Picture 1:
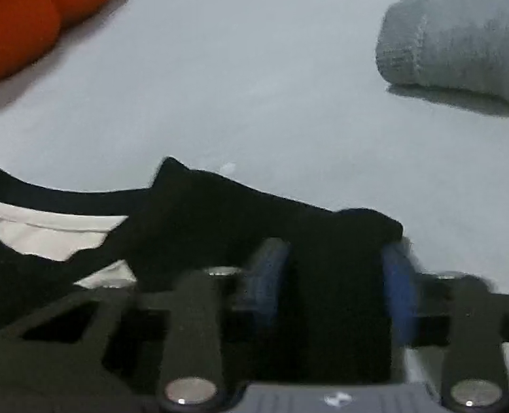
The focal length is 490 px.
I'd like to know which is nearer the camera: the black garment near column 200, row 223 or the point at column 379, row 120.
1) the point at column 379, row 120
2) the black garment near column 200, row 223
2)
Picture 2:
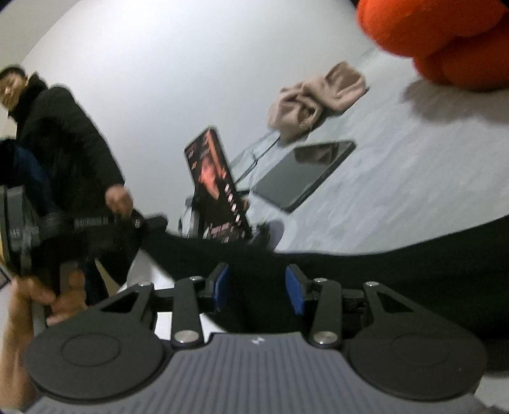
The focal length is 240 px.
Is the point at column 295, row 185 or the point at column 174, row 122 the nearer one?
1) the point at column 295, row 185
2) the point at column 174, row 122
1)
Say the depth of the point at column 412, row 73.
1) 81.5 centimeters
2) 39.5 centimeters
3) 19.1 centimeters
2)
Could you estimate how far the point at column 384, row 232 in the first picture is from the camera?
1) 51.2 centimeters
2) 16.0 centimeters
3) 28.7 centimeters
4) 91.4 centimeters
2)
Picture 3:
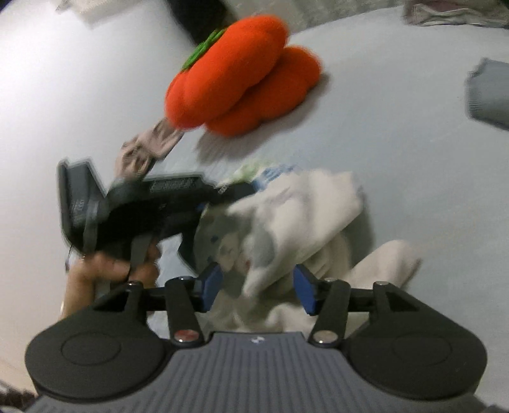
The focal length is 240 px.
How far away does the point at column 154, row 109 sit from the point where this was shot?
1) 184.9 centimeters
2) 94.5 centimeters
1)
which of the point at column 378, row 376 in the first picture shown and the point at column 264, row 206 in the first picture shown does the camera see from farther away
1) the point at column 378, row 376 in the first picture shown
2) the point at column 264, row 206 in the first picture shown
2)
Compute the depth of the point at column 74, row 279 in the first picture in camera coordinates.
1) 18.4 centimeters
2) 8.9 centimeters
1)
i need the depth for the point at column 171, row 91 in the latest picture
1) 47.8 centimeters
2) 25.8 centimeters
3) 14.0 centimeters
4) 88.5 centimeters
1)
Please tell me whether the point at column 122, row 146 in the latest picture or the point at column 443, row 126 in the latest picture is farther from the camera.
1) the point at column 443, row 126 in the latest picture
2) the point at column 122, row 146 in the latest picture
2)
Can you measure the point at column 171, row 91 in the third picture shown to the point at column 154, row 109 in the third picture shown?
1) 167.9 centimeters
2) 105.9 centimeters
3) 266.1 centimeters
1)
